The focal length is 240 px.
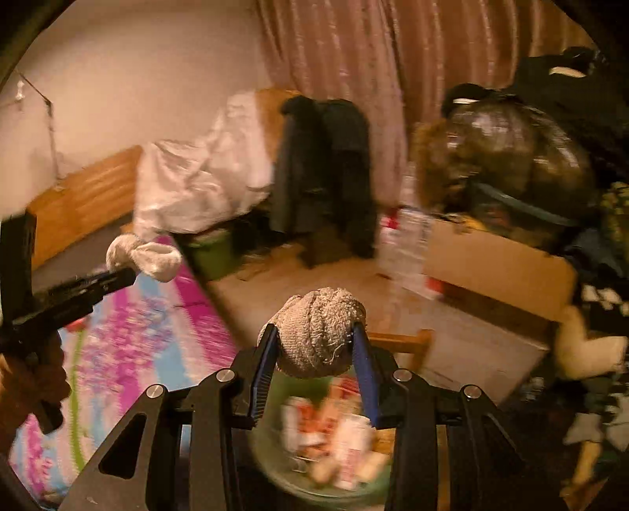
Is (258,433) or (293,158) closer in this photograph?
(258,433)

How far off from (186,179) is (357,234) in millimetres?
1116

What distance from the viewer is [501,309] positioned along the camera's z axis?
1.596 ft

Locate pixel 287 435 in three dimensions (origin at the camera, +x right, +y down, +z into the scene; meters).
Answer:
(-0.044, 0.269, 0.321)

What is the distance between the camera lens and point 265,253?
1.701 metres

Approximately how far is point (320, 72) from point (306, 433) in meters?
1.834

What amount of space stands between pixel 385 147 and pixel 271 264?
1052 millimetres

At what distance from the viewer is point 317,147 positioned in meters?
1.043

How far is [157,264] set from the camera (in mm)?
191

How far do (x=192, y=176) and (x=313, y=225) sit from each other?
0.829 meters

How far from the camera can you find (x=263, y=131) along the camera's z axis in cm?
136.4

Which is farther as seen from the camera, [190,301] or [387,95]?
[387,95]

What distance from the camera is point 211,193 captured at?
126.5 cm

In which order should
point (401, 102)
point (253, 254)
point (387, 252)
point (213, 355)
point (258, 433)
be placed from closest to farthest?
1. point (258, 433)
2. point (213, 355)
3. point (401, 102)
4. point (387, 252)
5. point (253, 254)

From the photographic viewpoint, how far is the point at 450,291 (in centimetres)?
59.9

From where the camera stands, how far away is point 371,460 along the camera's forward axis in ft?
0.883

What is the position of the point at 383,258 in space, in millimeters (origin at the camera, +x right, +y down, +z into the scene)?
(396, -59, 1347)

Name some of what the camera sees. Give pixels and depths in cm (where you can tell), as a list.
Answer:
- balled greyish-beige knitted rag [317, 332]: 11.9 cm
- round pale-green bin [283, 480]
